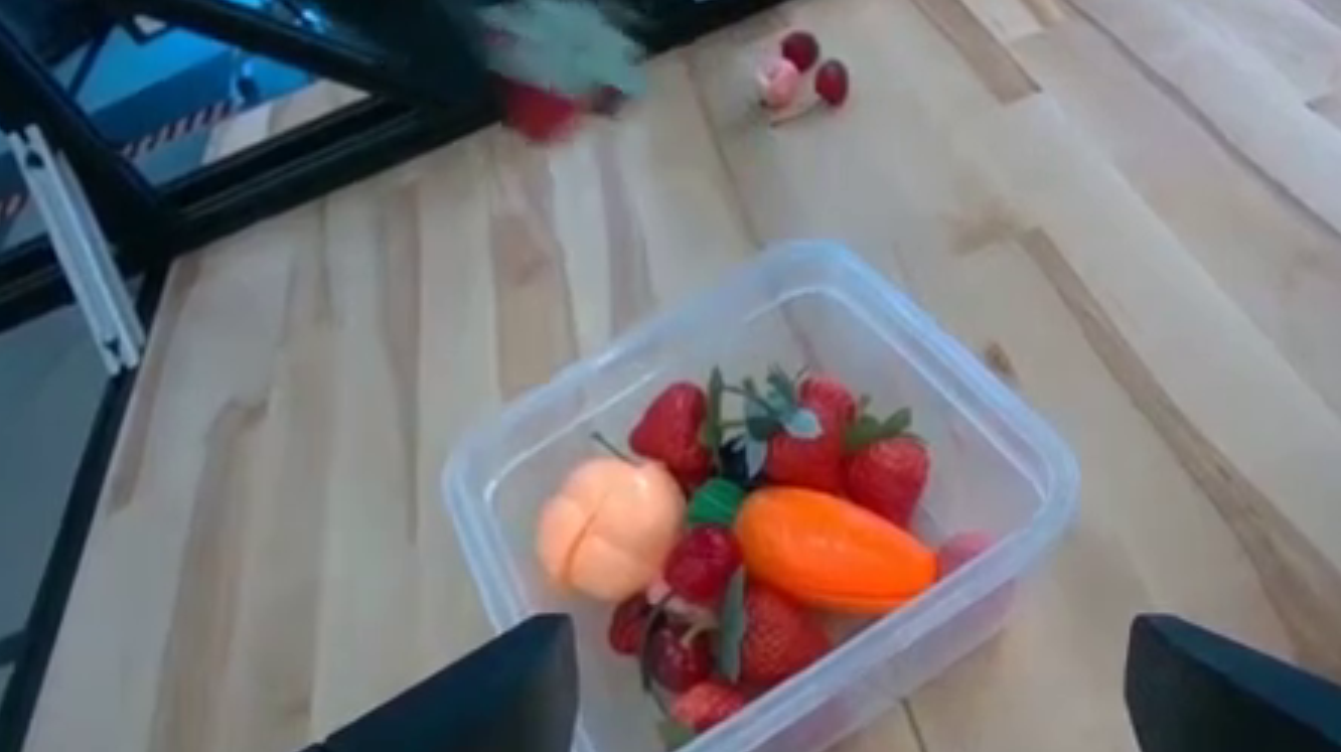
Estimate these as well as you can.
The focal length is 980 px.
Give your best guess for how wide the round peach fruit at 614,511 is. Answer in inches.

2.0in.

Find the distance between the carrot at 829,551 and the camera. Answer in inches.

12.5in.

